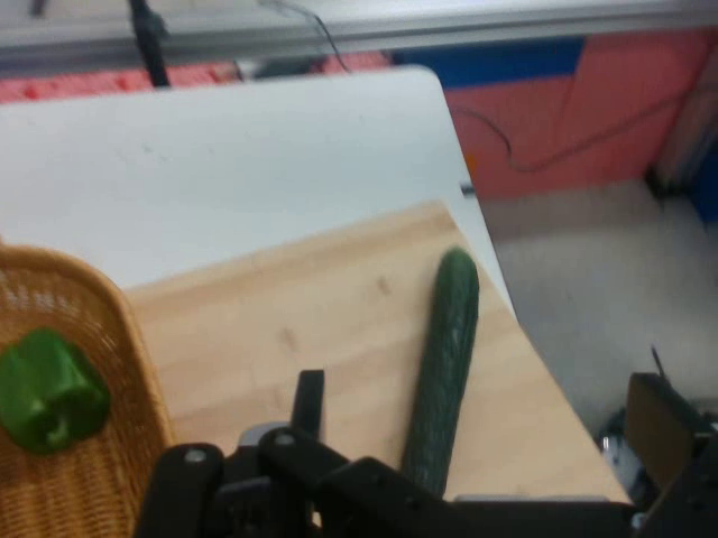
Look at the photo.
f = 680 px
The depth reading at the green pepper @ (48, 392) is 18.6 in.
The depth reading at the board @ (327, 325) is 22.7 in.
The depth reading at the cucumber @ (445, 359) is 20.4 in.
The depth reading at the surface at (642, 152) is 53.2 in.
